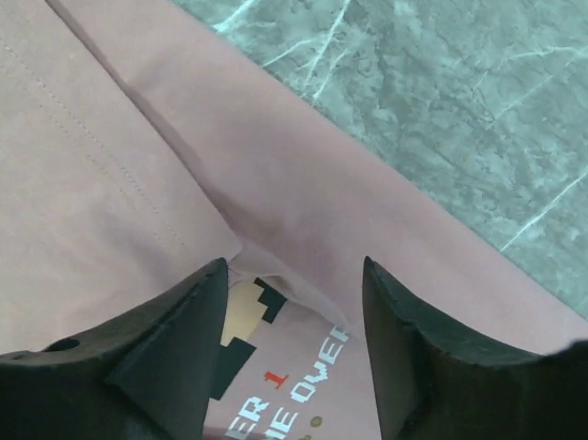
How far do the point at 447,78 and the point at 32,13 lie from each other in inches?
7.06

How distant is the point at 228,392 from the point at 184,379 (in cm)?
12.6

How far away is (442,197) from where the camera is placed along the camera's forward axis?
0.761 ft

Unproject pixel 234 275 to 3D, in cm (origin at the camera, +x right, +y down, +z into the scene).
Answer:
(-2.6, 2.4, 18.6)

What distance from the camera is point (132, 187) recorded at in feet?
0.548

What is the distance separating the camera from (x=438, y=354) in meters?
0.068

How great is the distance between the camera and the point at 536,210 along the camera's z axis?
0.259 meters

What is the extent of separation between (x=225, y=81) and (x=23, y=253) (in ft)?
0.332

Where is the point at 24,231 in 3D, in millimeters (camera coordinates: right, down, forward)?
(-101, 4, 159)

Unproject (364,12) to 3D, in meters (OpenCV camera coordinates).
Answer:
(0.032, -0.093, 0.187)

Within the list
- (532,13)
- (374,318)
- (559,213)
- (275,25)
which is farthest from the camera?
(559,213)

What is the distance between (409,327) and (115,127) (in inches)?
5.10

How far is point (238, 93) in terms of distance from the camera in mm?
171

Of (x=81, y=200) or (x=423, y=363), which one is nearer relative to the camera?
(x=423, y=363)

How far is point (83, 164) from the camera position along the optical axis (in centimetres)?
15.9

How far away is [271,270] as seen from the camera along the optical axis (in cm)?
19.2

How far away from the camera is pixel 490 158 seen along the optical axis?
23.5 centimetres

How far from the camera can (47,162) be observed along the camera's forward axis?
0.509 feet

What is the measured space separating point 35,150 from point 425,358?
15.0cm

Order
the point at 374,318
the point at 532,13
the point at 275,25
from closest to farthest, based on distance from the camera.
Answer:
1. the point at 374,318
2. the point at 275,25
3. the point at 532,13

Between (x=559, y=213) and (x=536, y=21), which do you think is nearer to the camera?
(x=536, y=21)

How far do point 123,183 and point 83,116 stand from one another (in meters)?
0.028
